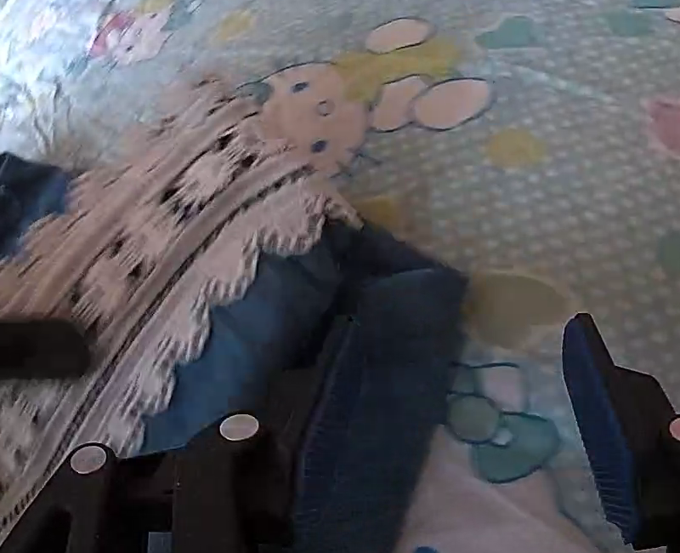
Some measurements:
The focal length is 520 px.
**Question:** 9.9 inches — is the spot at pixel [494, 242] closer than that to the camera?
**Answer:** Yes

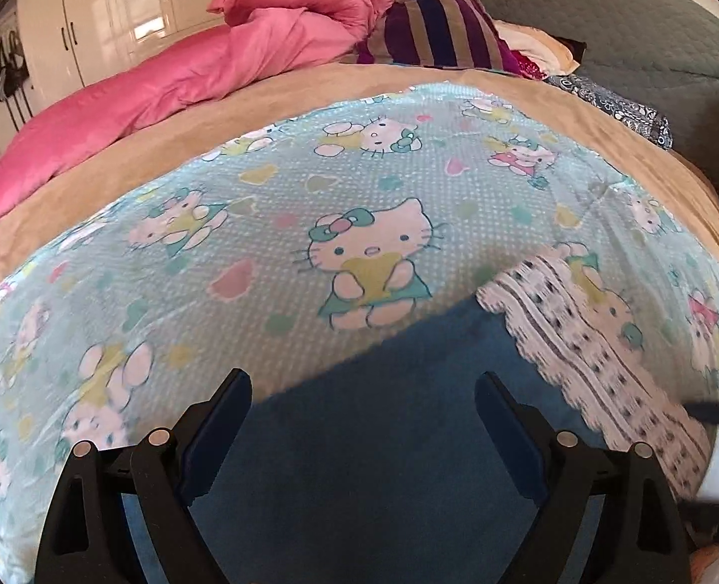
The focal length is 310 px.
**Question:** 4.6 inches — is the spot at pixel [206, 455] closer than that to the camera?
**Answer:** Yes

